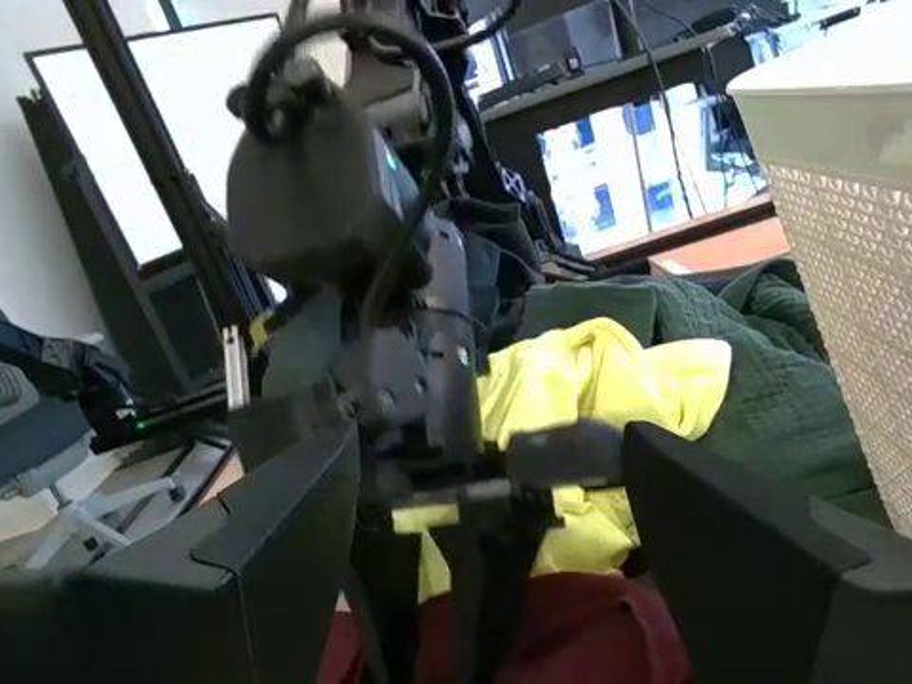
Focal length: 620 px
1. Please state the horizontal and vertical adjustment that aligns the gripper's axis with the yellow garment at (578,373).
Right 64 mm, then down 79 mm
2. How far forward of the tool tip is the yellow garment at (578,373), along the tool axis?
221 mm
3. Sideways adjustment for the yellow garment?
Right 64 mm
